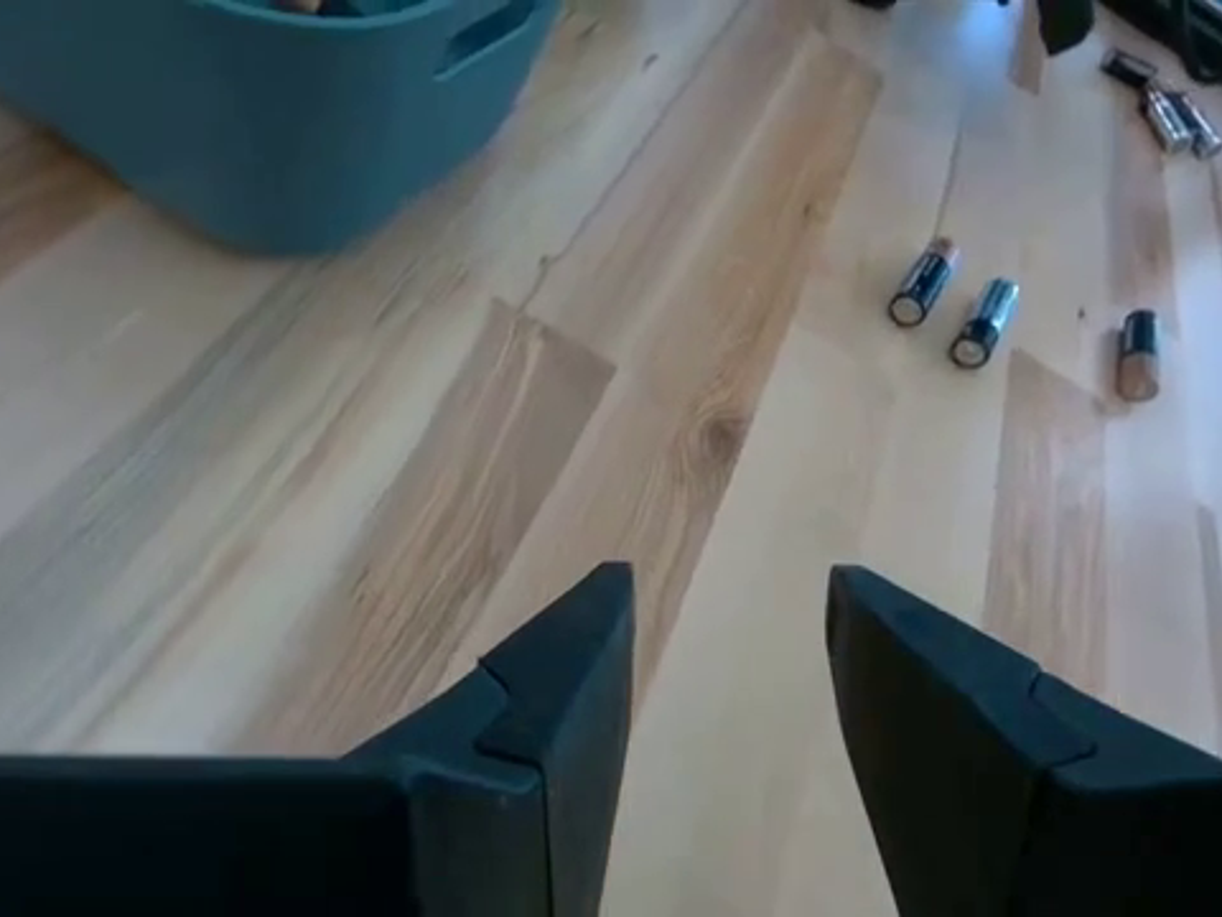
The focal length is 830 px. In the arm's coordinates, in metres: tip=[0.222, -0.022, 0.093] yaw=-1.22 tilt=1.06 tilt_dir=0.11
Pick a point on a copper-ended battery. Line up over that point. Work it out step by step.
Copper-ended battery: at (1141, 329)
Spot straight below the gripper: (549, 795)
Offset right in the picture ~ 0.235 m
Offset up in the picture ~ 0.210 m
Picture right, in the arm's axes = (cos(yaw), sin(yaw)) = (cos(-1.22), sin(-1.22)) = (0.344, -0.939)
Picture up, in the arm's axes = (-sin(yaw), cos(yaw)) = (0.939, 0.344)
Move = offset right * picture right + offset up * picture up = 0.235 * (0.344, -0.939) + 0.210 * (0.939, 0.344) = (0.278, -0.148) m
New position = tip + move = (0.222, -0.022) + (0.278, -0.148) = (0.500, -0.170) m
Length of the move = sqrt(0.278**2 + (-0.148)**2) = 0.315 m
Lined up before moving (within 0.02 m)? 0.315 >= 0.02, so no
